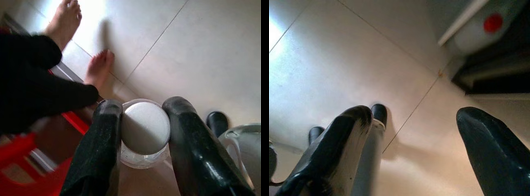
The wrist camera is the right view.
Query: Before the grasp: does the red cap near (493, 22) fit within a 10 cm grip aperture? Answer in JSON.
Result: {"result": true}
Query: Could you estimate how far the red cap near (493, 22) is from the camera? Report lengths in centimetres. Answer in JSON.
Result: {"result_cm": 44}
